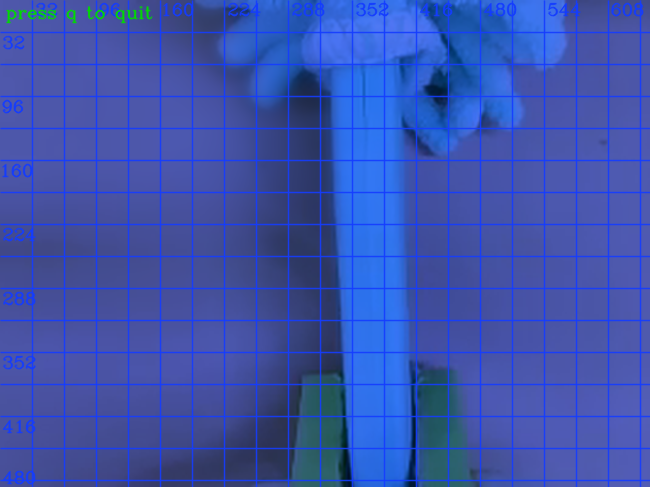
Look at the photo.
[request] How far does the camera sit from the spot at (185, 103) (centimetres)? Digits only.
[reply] 16.1
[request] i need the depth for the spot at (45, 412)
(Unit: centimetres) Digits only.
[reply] 15.2
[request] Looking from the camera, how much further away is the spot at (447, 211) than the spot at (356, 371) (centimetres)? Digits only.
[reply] 4.4
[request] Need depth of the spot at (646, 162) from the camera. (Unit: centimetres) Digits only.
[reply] 18.1
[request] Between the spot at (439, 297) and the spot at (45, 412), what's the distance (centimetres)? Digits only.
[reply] 7.7
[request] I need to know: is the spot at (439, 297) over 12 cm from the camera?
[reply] Yes.
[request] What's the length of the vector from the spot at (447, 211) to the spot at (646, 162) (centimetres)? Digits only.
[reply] 4.8
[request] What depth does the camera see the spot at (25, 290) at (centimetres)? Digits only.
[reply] 15.3
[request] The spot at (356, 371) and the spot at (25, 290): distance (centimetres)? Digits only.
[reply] 6.5
